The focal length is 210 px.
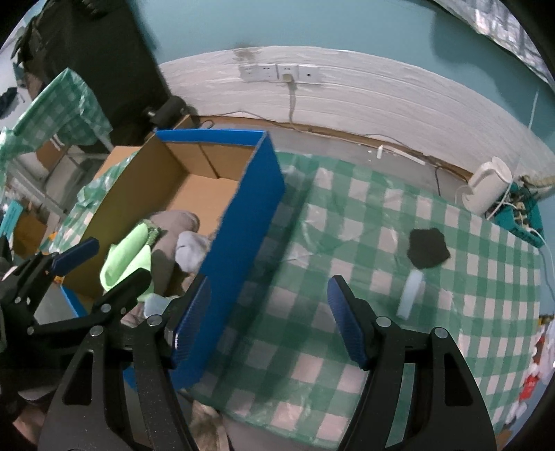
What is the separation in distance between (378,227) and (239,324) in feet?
0.754

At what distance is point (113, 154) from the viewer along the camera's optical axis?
1.579ft

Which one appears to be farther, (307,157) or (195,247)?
(307,157)

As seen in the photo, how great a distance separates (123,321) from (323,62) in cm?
87.9

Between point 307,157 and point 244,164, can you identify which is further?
point 307,157

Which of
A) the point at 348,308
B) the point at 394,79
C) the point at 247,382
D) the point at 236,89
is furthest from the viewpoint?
the point at 236,89

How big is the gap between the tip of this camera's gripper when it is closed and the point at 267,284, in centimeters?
13.1

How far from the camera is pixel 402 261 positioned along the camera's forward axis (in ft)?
0.839

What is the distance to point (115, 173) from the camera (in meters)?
0.428

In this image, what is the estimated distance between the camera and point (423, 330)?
209 mm

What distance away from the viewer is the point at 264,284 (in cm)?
25.6

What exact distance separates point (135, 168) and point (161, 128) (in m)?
0.769

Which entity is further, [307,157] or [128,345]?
[307,157]

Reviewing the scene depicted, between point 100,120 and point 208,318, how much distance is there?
829 millimetres

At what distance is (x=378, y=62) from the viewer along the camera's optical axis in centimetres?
49.0

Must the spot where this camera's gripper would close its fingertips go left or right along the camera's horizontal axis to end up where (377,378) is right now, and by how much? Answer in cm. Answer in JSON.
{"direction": "right", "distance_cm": 3.3}

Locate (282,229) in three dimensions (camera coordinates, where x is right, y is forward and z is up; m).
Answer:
(0.020, 0.290, -0.006)

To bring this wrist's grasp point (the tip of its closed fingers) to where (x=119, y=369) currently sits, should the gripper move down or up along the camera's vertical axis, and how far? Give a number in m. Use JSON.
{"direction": "down", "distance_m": 0.026}

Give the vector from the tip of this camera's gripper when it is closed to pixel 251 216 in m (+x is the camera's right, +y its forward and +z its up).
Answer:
(-0.020, 0.103, 0.045)

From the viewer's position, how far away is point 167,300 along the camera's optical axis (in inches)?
8.62

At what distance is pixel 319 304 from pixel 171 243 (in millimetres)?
212

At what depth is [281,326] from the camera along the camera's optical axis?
0.759 ft

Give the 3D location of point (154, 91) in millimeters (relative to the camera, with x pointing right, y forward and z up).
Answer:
(-603, 850, 703)

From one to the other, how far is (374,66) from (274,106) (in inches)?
18.79

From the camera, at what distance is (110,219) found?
0.881 feet

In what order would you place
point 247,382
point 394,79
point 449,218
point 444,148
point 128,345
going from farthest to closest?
point 444,148, point 394,79, point 449,218, point 247,382, point 128,345

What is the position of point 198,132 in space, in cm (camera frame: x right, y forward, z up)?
(-9.7, 26.7, 12.8)
